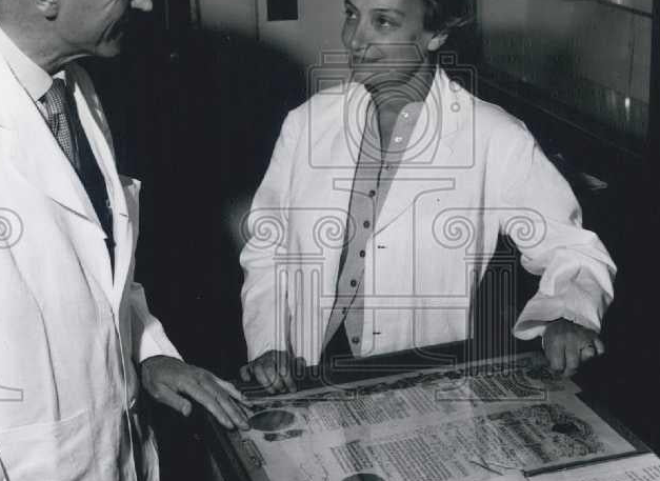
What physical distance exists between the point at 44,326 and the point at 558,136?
1763 mm

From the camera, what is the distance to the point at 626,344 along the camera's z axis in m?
2.24

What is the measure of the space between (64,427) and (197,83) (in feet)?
5.18

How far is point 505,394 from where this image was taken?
4.68ft

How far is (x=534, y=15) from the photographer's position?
10.2ft

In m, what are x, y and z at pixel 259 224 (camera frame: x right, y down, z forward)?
(-0.12, -0.03, 1.82)

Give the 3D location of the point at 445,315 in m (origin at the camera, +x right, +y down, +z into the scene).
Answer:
(0.20, 0.13, 1.84)

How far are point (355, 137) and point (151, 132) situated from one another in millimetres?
733

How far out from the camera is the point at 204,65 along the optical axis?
2925 millimetres

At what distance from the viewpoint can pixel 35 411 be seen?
1.36 m

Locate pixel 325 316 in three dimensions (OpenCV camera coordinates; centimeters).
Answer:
(-1, 13, 181)

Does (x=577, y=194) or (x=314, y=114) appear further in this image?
(x=577, y=194)

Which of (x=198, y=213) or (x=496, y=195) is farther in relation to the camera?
(x=198, y=213)

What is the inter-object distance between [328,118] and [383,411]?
26.4 inches

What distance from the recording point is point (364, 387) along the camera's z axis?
1.46 metres

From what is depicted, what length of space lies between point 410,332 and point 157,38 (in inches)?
42.3

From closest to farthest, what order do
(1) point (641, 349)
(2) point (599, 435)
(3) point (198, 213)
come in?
(2) point (599, 435)
(1) point (641, 349)
(3) point (198, 213)

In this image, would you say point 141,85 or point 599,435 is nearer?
point 599,435

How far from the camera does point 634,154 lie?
2458 millimetres

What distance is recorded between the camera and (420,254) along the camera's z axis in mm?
1817

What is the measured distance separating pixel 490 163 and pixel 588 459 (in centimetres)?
73

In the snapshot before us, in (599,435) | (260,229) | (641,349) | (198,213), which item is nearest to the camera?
(599,435)

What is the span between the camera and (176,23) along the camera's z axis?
8.95ft
